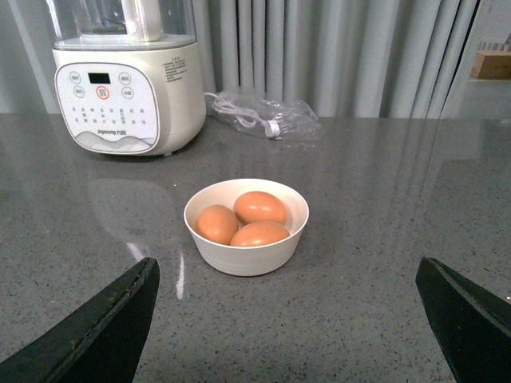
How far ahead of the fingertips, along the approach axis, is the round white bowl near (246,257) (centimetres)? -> Looks like 12.8 centimetres.
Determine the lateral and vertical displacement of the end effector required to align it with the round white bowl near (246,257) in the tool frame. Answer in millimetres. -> Move 17 millimetres left and 108 millimetres down.
